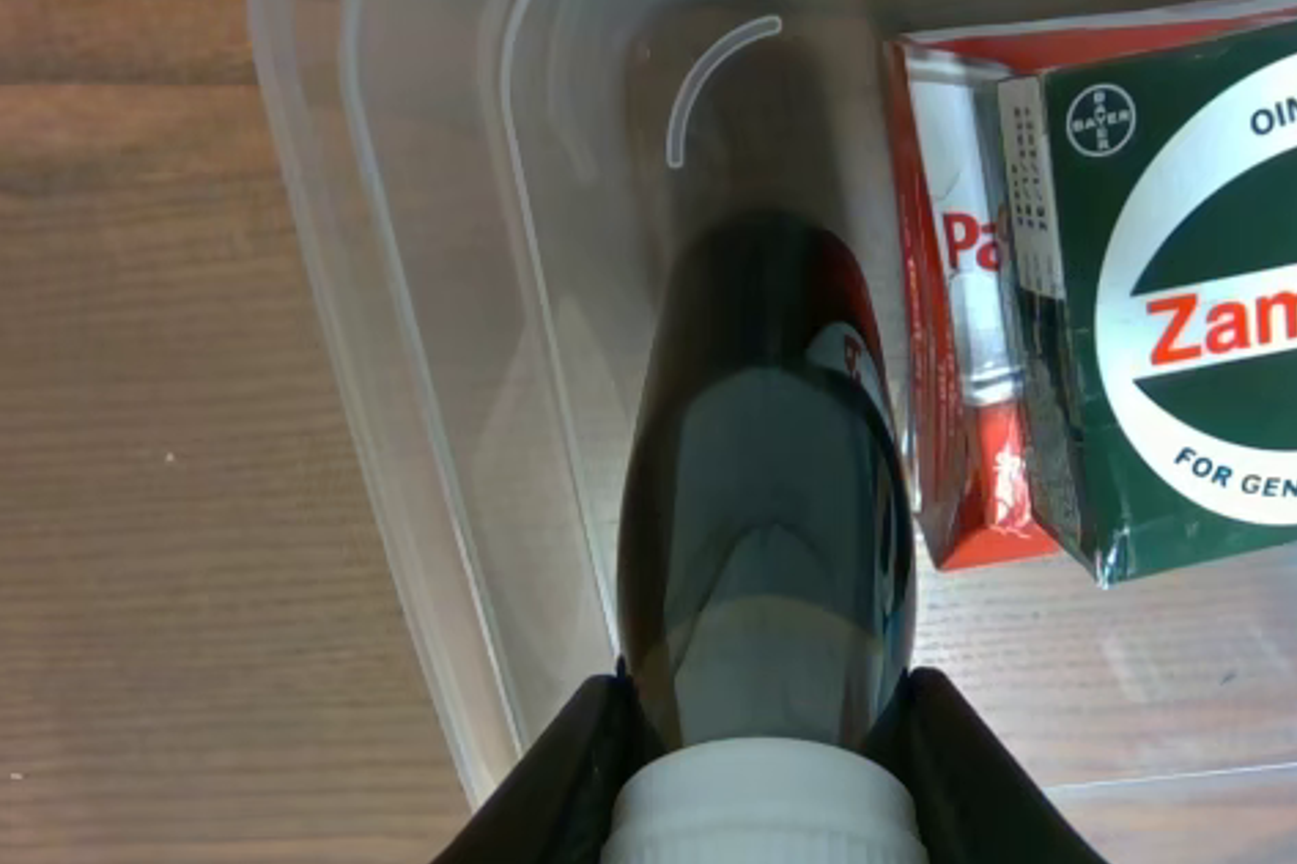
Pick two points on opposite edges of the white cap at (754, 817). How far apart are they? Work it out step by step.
Actual size ≈ 2.5 cm
Endpoints: (615, 817), (914, 817)
Apparent size = 914 − 615 = 299 px
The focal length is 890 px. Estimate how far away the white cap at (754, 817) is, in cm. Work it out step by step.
Distance from the camera = focal length × actual size ÷ apparent size = 890 × 2.5 ÷ 299 = 7.4 cm
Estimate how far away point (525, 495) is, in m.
0.19
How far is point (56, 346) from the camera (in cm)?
17.9
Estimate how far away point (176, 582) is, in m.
0.20
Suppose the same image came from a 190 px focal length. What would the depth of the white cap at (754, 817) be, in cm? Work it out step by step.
Distance from the camera = focal length × actual size ÷ apparent size = 190 × 2.5 ÷ 299 = 1.6 cm
